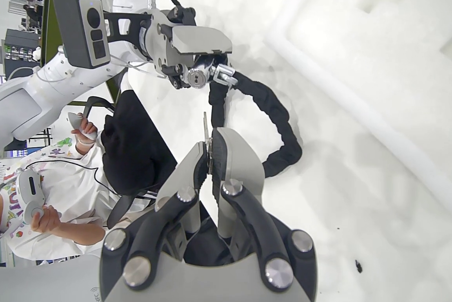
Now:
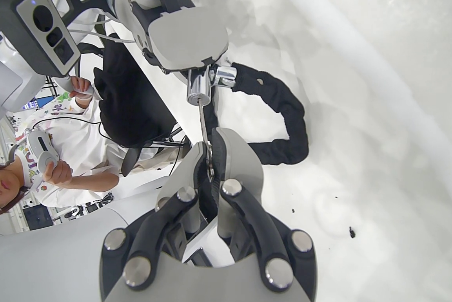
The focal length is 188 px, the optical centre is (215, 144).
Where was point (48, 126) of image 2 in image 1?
[41, 168]
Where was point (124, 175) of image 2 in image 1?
[109, 227]
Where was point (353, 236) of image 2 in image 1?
[360, 271]
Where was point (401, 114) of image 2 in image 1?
[376, 134]
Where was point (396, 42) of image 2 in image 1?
[362, 84]
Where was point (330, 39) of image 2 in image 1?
[316, 85]
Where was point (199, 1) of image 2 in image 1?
hidden
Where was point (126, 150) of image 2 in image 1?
[117, 198]
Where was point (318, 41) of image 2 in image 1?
[306, 92]
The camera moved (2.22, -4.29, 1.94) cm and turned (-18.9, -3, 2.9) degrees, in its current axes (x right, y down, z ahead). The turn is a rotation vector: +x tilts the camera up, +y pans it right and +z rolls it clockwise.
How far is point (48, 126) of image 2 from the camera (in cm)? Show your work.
Same point in image 1: (41, 168)
Lens distortion: too large to triangulate
Depth by eye ≈ 72.3 cm
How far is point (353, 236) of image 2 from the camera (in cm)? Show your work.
Same point in image 1: (360, 271)
Lens distortion: too large to triangulate
Depth by eye ≈ 21.1 cm
